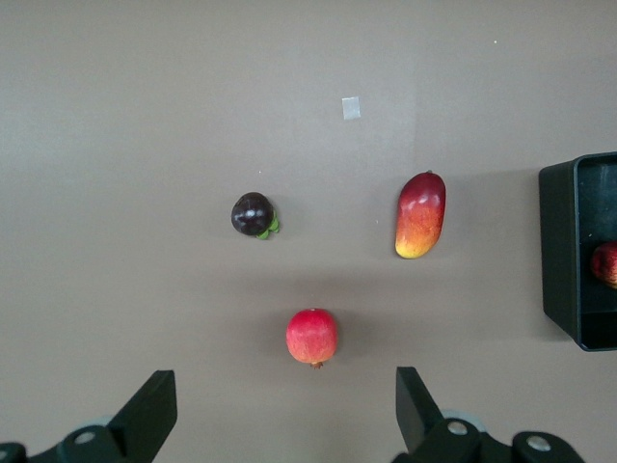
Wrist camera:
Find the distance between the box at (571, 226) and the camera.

455 millimetres

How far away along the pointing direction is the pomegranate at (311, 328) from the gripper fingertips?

352 millimetres

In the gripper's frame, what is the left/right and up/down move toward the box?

329 millimetres to the right / 48 millimetres up

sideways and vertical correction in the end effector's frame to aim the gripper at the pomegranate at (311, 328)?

10 millimetres to the right / 99 millimetres down

